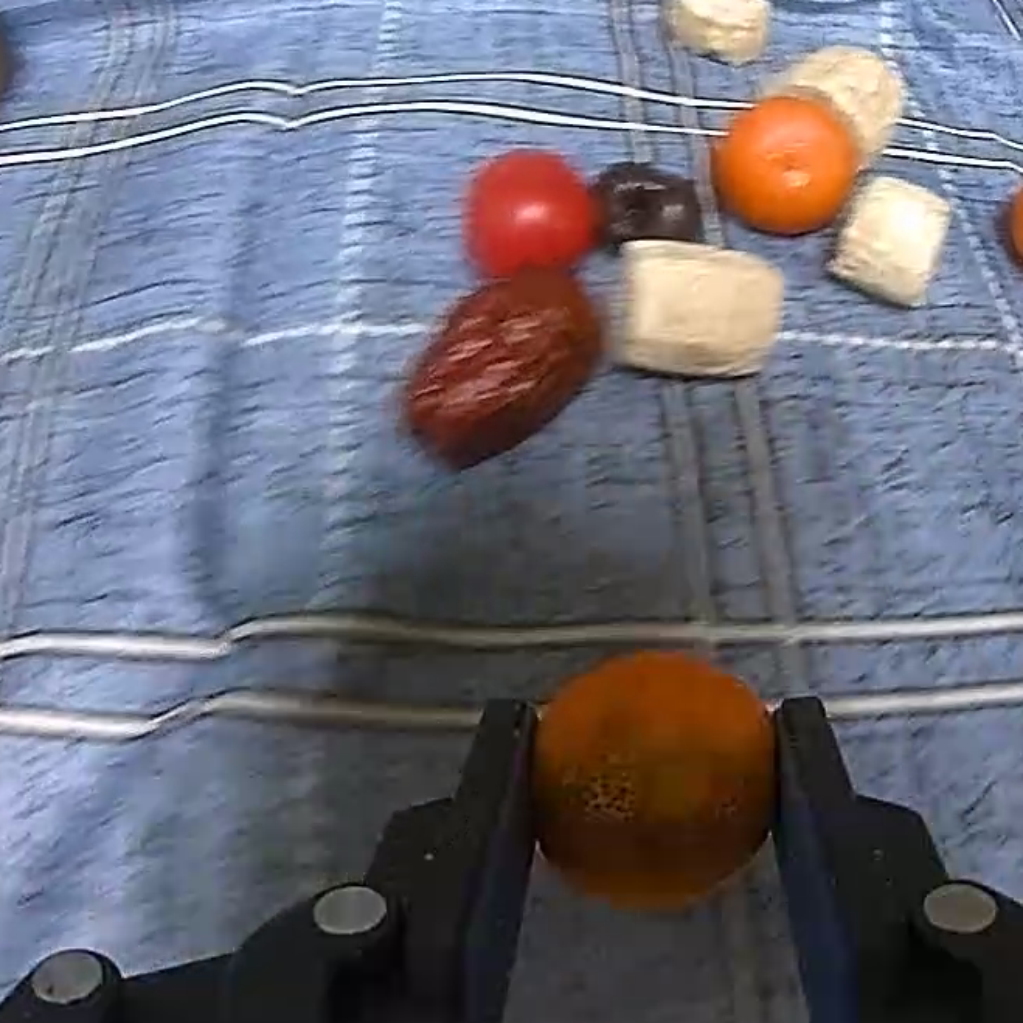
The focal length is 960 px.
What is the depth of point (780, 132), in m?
0.209
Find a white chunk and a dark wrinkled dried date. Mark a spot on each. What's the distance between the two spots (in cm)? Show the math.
White chunk: pixel (699, 311), depth ≈ 18.4 cm
Dark wrinkled dried date: pixel (517, 346), depth ≈ 17.2 cm
Gap in the image plane ≈ 3.5 cm
Depth gap = 18.4 − 17.2 = 1.2 cm
Distance = √(gap in the image plane² + depth gap²) = √(3.5² + 1.2²) = 3.7 cm
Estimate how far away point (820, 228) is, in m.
0.221
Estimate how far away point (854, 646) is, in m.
0.173
